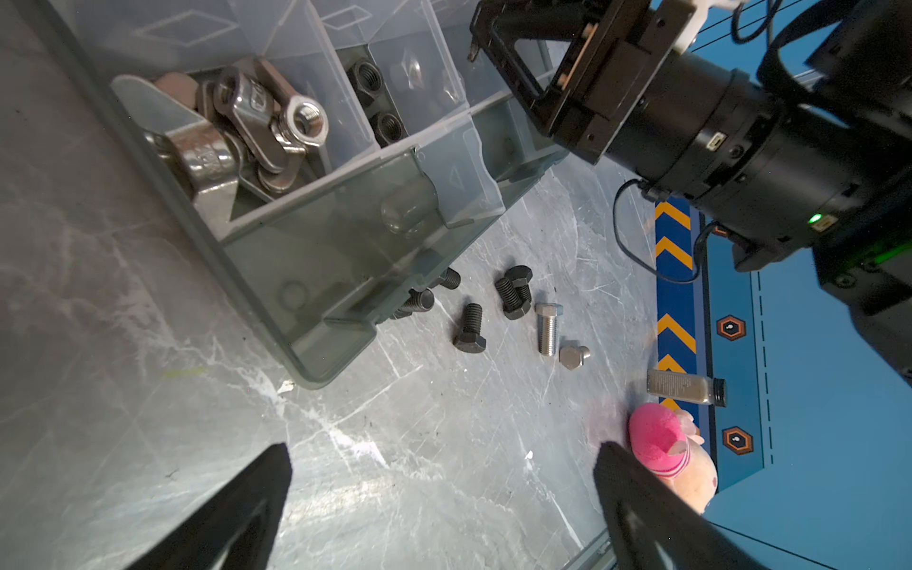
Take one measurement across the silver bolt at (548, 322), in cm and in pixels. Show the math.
Actual span ≈ 5.2 cm
Opposite edges: (548, 303), (548, 356)
Apparent span = 356 - 303 = 53 px
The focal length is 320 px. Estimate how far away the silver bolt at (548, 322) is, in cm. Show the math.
Depth = focal length · actual span / apparent span = 320 · 5.2 / 53 = 31.4 cm
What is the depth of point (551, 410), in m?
0.347
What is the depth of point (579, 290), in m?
0.410
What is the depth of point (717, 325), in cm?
63.9
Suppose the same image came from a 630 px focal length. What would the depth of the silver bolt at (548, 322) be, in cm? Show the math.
Depth = focal length · actual span / apparent span = 630 · 5.2 / 53 = 61.8 cm
